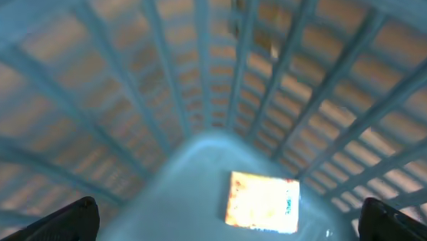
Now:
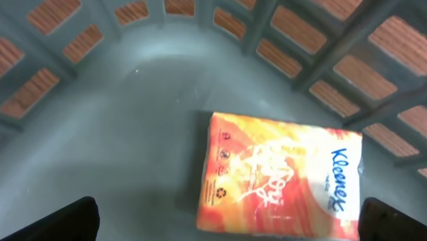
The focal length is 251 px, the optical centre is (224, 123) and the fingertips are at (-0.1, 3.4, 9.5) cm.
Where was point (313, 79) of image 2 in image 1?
[278, 157]
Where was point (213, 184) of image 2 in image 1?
[232, 203]
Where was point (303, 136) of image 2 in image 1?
[271, 183]
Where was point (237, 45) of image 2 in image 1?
[242, 140]
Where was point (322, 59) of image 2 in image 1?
[278, 150]
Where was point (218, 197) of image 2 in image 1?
[234, 209]
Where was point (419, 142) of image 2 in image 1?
[324, 186]
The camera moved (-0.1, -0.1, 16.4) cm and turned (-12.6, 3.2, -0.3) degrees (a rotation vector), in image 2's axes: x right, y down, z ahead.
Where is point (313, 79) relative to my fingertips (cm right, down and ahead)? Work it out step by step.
In image 1: (278, 157)
Lens distortion: small
Corrected for the turn = (278, 157) rotated by (12.6, -3.2, 0.3) degrees = (263, 102)
Parallax in x = 263 - 313 = -50 px
Pixels from centre = 263 - 224 = 39 px
Depth = (focal length * move right - pixels from centre * move ahead) / parallax = (251 * (-0.1) - 39 * 16.4) / (-50) = (-25.1 - 639.6) / (-50) = -664.7 / (-50) = 13.3 cm
Right of the camera = (x - centre x) * depth / focal length = (313 - 224) * 13.3 / 251 = 4.7 cm
Down from the camera = (y - centre y) * depth / focal length = (79 - 123) * 13.3 / 251 = -2.3 cm
From the fingertips = (right, down, depth) - fingertips = (4.7, -2.3, 13.3) - (-0.1, 3.4, 9.5) = (4.8, -5.7, 3.8) cm
Between the fingers? no
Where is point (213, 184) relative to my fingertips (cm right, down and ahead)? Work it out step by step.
In image 1: (232, 203)
Lens distortion: small
Corrected for the turn = (232, 203) rotated by (12.6, -3.2, 0.3) degrees = (218, 145)
Parallax in y = 145 - 184 = -39 px
Pixels from centre = 145 - 123 = 22 px
Depth = (focal length * move down - pixels from centre * move ahead) / parallax = (251 * (-0.1) - 22 * 16.4) / (-39) = (-25.1 - 360.8) / (-39) = -385.9 / (-39) = 9.9 cm
Right of the camera = (x - centre x) * depth / focal length = (213 - 224) * 9.9 / 251 = -0.4 cm
Down from the camera = (y - centre y) * depth / focal length = (184 - 123) * 9.9 / 251 = 2.4 cm
From the fingertips = (right, down, depth) - fingertips = (-0.4, 2.4, 9.9) - (-0.1, 3.4, 9.5) = (-0.3, -1.0, 0.4) cm
Between the fingers? maybe
